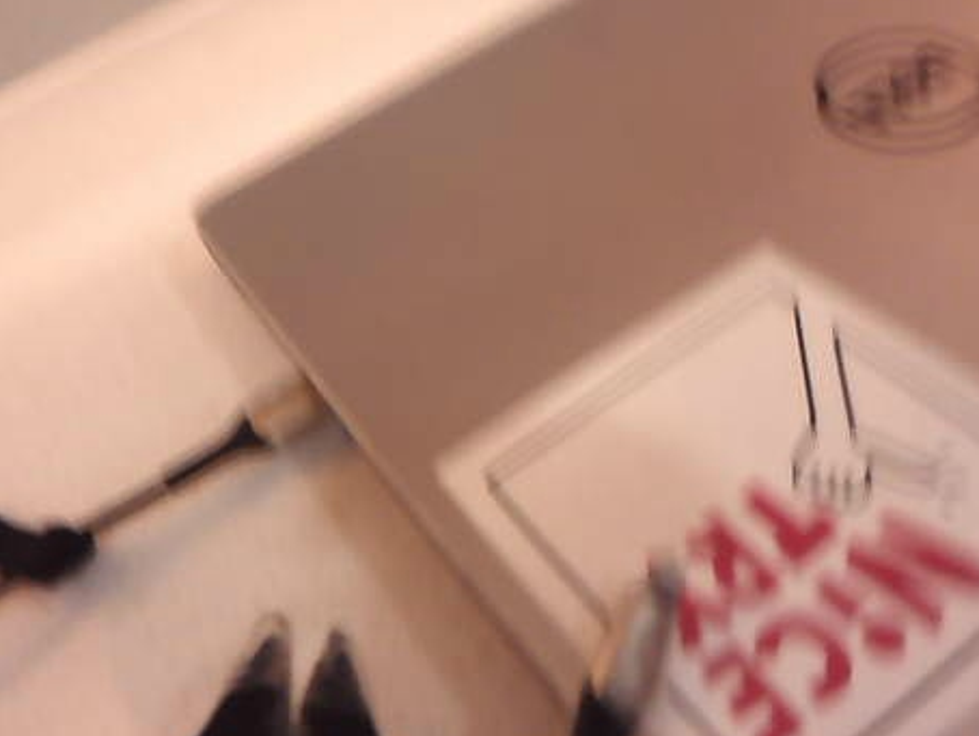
Fingertips: closer than 8cm to the white-and-red sticker located at (807, 557)? (yes/no) Answer: no
what's the forward distance to the pale connector located at (283, 409) from the fingertips along the gripper's axis
In centimeters, please. No need to be exact. Digits only. Answer: 12
Which way should the end effector shift to line up with the pale connector located at (283, 409), left or right? Answer: left
